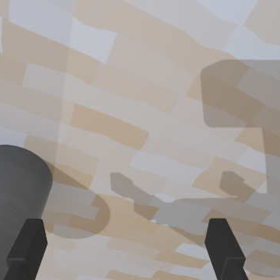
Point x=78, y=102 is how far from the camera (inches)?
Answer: 6.7 inches
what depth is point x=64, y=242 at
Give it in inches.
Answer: 9.7 inches
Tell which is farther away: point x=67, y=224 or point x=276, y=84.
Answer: Point x=67, y=224
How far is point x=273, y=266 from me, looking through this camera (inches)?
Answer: 11.8 inches
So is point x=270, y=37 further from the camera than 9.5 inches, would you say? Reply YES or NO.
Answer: NO
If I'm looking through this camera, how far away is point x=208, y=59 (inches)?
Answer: 6.4 inches
